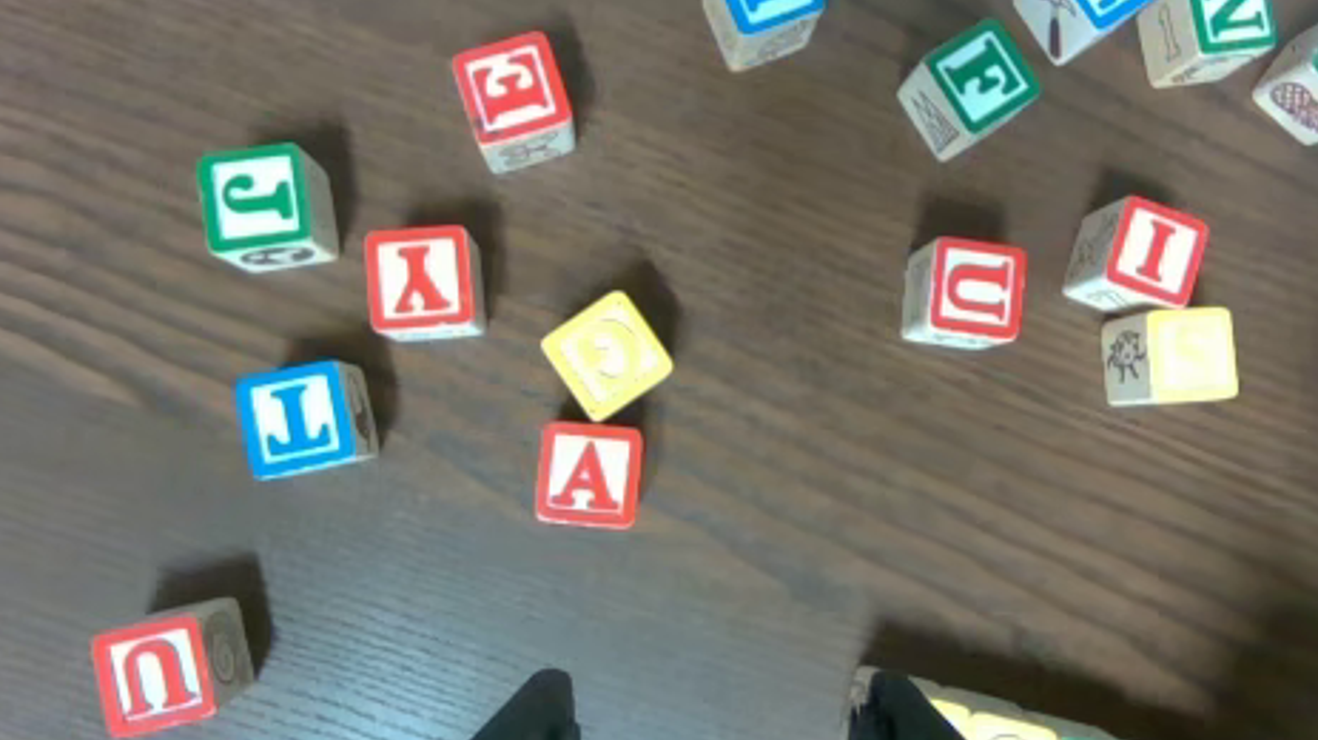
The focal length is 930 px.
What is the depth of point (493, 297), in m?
0.310
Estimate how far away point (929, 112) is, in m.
0.314
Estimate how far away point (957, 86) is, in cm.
29.7
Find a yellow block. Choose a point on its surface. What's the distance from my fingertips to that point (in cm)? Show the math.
Where the fingertips would meet: at (700, 723), depth ~ 9.5 cm
Yellow block: at (604, 351), depth ~ 28.2 cm
Ahead = object depth - fingertip depth = 28.2 - 9.5 = 18.7 cm
Right of the fingertips ~ -3.1 cm
Down from the fingertips ~ -4.7 cm
Straight-line distance = sqrt(ahead**2 + right**2 + down**2) = sqrt(18.7**2 + (-3.1)**2 + (-4.7)**2) = 19.5 cm
